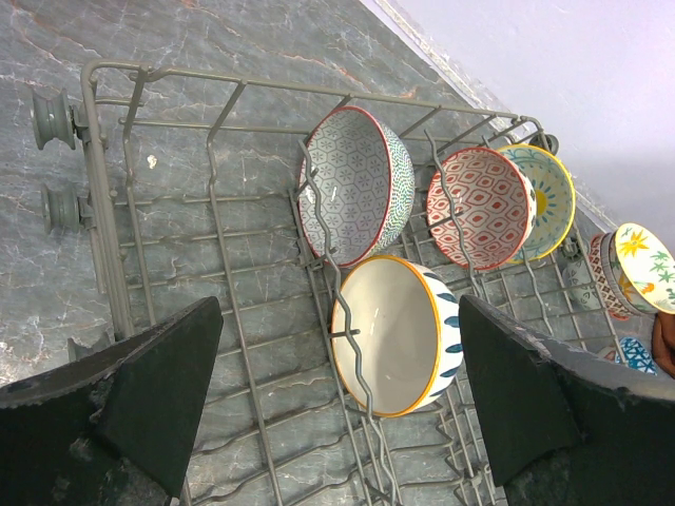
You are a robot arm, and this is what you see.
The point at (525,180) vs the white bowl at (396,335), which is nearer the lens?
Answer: the white bowl at (396,335)
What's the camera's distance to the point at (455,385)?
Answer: roughly 40.5 cm
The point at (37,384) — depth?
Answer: roughly 7.9 cm
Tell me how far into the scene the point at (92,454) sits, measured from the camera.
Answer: roughly 7.9 cm
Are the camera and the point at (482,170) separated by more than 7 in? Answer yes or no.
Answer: yes
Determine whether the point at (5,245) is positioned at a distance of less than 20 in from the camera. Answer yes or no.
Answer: yes
